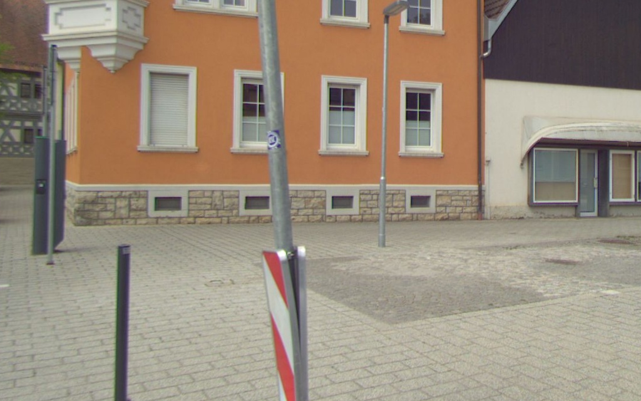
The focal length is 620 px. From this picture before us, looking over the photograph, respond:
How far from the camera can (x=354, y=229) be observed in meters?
14.1

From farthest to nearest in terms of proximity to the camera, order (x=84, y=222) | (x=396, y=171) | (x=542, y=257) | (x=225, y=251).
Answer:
(x=396, y=171)
(x=84, y=222)
(x=225, y=251)
(x=542, y=257)

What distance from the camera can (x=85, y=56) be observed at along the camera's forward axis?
1522 cm

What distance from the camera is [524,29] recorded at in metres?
17.4

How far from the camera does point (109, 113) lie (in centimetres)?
1543

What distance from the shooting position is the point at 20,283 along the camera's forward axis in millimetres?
8241

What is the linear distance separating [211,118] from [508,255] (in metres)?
8.83

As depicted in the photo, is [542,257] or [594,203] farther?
[594,203]

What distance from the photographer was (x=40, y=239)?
10.7 metres

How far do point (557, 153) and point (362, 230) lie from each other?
7.51 meters

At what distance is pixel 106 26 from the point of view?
14856 millimetres

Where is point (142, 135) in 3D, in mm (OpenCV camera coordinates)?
(-4148, -1499, 15576)

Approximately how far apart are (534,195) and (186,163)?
9.61 m

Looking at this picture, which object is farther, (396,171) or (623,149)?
(623,149)

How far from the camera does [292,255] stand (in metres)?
9.98

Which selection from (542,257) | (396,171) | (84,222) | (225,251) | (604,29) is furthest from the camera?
(604,29)

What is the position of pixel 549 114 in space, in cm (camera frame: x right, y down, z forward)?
(684, -244, 1769)

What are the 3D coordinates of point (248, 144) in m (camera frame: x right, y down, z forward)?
(-1.79, -1.39, 16.29)

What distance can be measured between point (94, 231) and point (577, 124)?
12862 mm

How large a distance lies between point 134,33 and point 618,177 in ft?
47.0

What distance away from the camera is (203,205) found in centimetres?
1586

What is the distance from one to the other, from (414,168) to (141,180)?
6.89 metres
